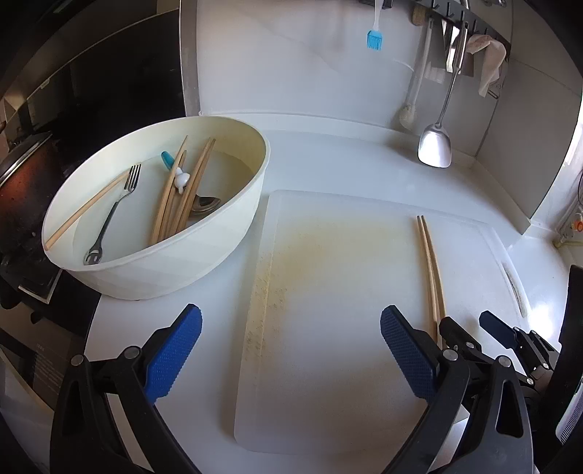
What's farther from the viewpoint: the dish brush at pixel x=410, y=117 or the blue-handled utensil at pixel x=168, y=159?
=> The dish brush sits farther back.
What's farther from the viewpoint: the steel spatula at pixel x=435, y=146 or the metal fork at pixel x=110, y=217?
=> The steel spatula sits farther back.
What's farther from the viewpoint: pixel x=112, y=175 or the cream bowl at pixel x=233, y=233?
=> Pixel x=112, y=175 sits farther back.
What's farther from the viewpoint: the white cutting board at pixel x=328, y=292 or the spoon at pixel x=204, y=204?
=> The spoon sits farther back.
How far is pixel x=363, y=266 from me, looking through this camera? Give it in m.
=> The depth is 0.21 m.
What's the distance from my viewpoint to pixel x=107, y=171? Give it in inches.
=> Close to 10 in.
